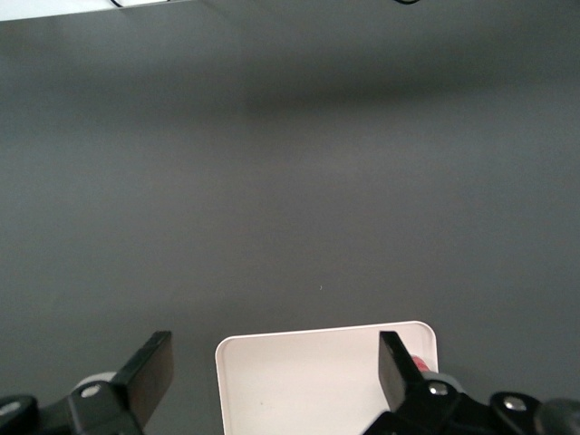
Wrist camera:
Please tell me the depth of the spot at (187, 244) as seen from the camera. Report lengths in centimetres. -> 60.8 centimetres, roughly.
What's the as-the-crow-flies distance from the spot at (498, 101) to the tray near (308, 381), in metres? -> 0.584 metres or so.
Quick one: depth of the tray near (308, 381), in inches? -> Depth: 24.1 inches.
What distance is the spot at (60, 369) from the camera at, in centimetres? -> It's 62.1 centimetres away.
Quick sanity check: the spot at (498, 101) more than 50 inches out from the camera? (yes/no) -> No.
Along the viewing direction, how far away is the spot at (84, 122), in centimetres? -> The spot at (84, 122) sits about 60.3 centimetres away.
